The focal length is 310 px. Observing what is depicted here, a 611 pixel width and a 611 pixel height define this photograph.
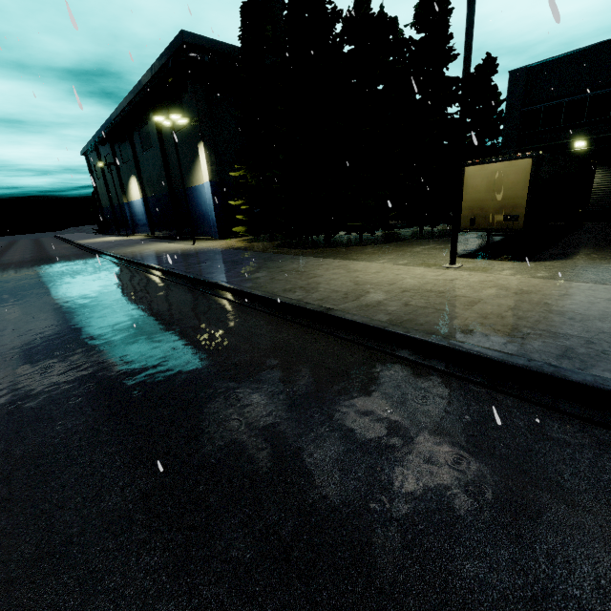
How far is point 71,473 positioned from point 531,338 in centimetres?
675

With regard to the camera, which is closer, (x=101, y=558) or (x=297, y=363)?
(x=101, y=558)

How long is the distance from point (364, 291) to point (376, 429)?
5.13 metres

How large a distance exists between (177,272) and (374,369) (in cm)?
1116

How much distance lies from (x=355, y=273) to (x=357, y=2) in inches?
672

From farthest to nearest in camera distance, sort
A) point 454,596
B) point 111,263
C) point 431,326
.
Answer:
point 111,263, point 431,326, point 454,596

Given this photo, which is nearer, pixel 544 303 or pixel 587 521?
pixel 587 521

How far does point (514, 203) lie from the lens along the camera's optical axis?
1061 cm

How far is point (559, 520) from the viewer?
2.55 meters

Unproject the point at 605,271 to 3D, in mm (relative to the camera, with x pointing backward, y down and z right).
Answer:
(-9016, -1000, 8861)

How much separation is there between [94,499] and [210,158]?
28970 mm

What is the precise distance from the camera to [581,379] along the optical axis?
153 inches

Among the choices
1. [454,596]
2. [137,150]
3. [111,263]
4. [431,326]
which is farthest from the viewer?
[137,150]

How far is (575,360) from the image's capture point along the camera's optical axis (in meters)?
4.35

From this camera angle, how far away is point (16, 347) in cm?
730

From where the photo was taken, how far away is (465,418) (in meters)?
3.79

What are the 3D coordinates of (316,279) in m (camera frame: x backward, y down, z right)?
(-10.29, -0.88, 0.37)

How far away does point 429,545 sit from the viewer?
245 cm

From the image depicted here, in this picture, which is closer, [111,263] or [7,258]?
[111,263]

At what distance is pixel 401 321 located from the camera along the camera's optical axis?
6.23 meters

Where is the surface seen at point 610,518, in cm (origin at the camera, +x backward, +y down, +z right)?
(-254, 177, 253)

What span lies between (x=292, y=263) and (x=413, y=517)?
1163 centimetres

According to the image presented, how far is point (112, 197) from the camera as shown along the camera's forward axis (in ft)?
181
